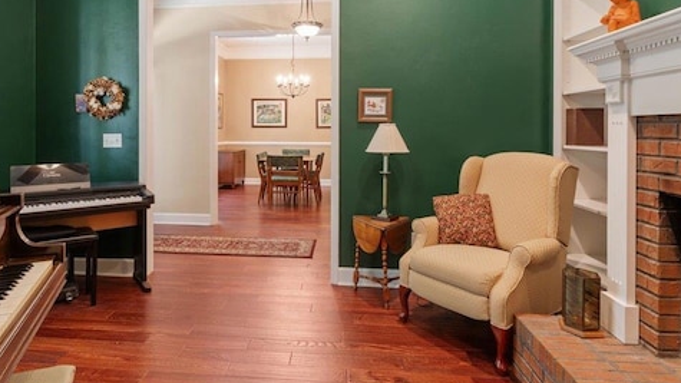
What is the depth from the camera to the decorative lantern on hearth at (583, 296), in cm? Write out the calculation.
Opposite edges: (582, 267), (581, 336)
Real size across the line of sight ≈ 31.5 cm
Size in the image = √((582 − 581)² + (336 − 267)²) = 69 px
Focal length ≈ 440 px
Depth = focal length × real size ÷ size in the image = 440 × 31.5 ÷ 69 = 200.9 cm
